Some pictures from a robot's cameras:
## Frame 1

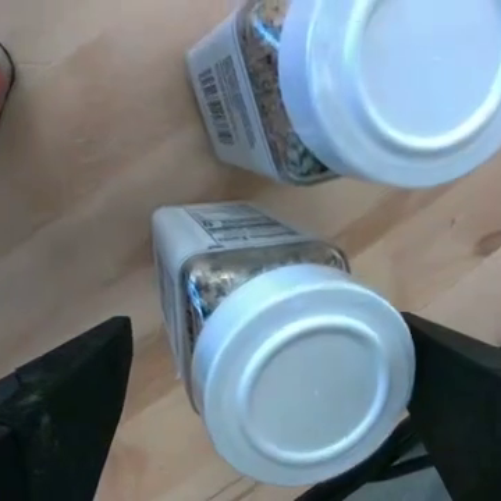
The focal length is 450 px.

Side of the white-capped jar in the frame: right.
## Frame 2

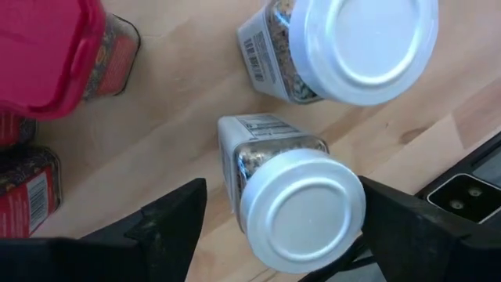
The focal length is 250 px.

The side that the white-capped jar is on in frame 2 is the right.
